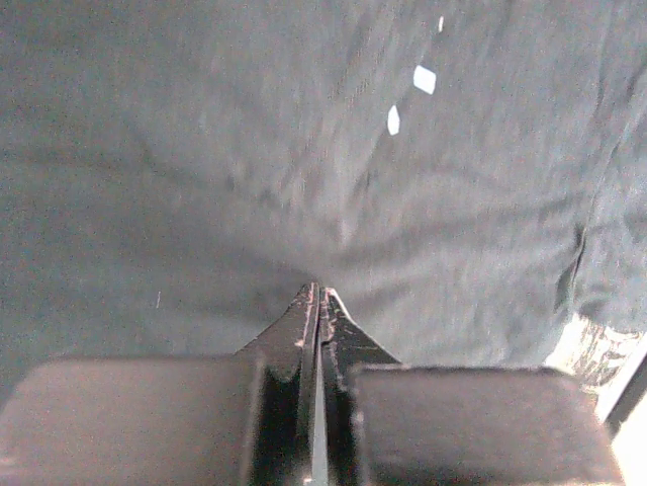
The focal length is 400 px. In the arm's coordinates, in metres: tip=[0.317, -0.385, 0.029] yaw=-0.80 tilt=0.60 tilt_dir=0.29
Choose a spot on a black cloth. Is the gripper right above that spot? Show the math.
Black cloth: pixel (203, 162)
Spot straight below the gripper: (314, 288)
Error right in the image ≈ -0.038 m
Error up in the image ≈ 0.050 m
Image right, in the arm's axes = (cos(yaw), sin(yaw)) = (cos(-0.80), sin(-0.80)) = (0.697, -0.717)
Image up, in the arm's axes = (-sin(yaw), cos(yaw)) = (0.717, 0.697)
Move = error right * image right + error up * image up = -0.038 * (0.697, -0.717) + 0.050 * (0.717, 0.697) = (0.009, 0.062) m
Goal = tip + move = (0.317, -0.385) + (0.009, 0.062) = (0.326, -0.323) m
Distance to move = sqrt(0.009^2 + 0.062^2) = 0.063 m
Lined up (within 0.02 m)? 0.063 >= 0.02, so no
